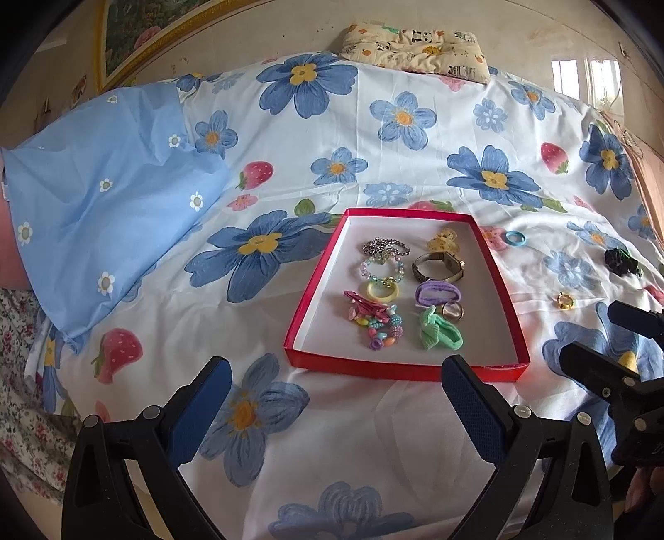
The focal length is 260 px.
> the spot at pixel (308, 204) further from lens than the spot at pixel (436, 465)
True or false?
true
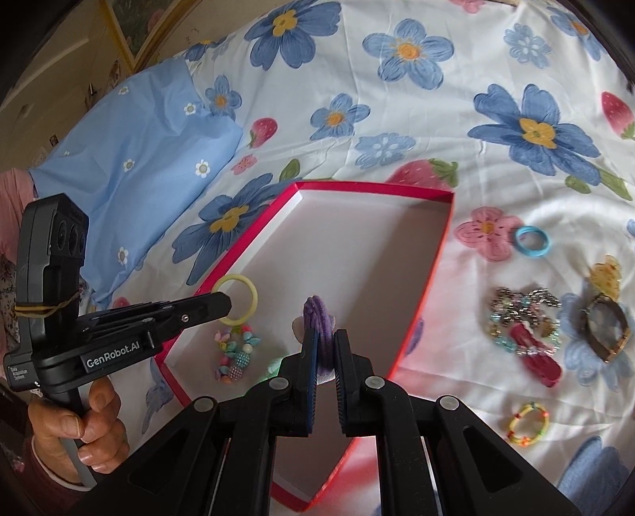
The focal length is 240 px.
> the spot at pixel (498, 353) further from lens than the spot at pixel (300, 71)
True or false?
false
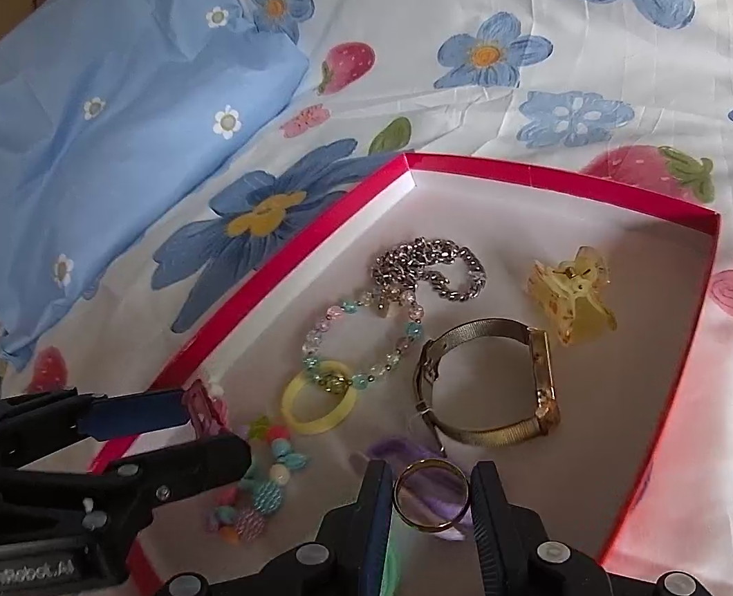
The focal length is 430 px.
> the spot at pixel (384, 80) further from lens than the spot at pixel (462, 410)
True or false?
true
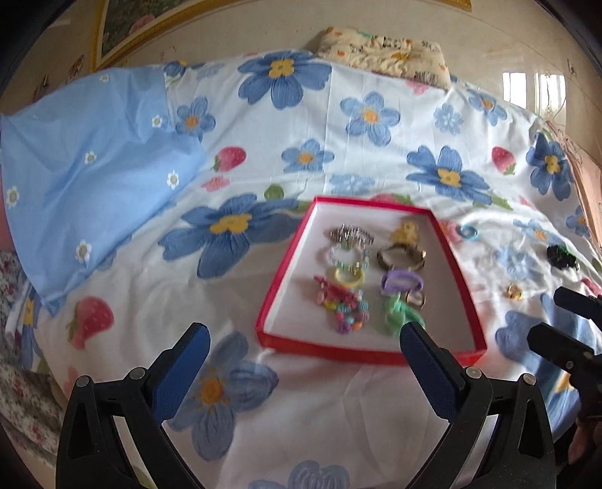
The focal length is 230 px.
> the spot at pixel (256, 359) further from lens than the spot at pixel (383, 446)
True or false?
true
